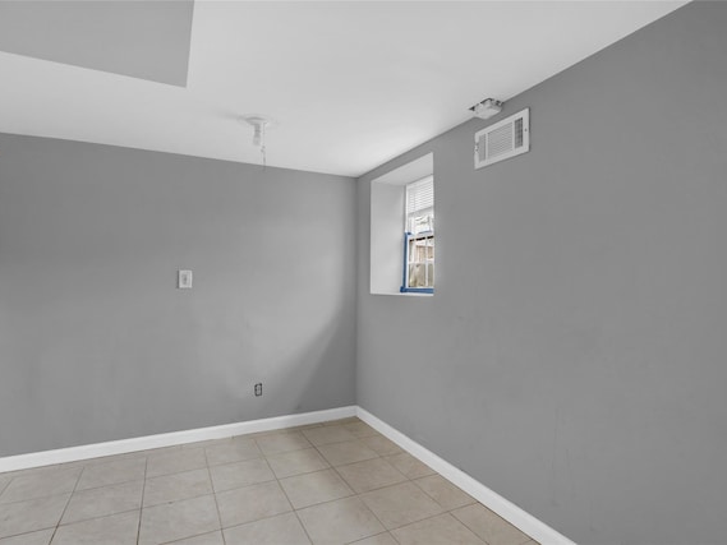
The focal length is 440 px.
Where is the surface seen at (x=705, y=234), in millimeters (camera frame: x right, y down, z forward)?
(1275, -143, 1582)

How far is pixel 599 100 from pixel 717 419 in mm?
1424

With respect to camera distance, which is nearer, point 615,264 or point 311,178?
point 615,264

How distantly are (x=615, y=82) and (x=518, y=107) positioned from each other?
23.7 inches

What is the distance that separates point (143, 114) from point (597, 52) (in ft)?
8.75

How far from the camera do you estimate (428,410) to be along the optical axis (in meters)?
3.24

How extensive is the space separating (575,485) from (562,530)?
0.26m

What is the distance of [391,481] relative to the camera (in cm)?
295

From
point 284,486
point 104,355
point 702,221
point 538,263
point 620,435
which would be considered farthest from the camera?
point 104,355

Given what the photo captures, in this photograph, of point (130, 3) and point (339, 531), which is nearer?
point (130, 3)

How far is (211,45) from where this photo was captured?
6.71ft

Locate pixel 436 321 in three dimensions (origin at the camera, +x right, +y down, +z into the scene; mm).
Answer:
(534, 355, 3180)

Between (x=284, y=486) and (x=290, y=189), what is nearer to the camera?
(x=284, y=486)

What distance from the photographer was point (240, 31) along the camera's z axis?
6.32 ft

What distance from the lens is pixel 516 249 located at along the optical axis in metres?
2.45

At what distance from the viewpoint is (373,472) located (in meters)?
3.10

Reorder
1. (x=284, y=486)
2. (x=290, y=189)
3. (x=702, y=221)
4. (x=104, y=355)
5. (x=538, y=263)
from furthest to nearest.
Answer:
(x=290, y=189) → (x=104, y=355) → (x=284, y=486) → (x=538, y=263) → (x=702, y=221)

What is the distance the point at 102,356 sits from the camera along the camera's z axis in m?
3.49

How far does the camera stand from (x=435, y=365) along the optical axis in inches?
125

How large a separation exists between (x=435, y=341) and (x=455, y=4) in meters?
2.16

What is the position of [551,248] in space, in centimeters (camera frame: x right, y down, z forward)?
(97, -13, 223)

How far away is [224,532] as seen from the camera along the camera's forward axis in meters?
2.39

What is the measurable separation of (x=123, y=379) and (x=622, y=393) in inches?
137
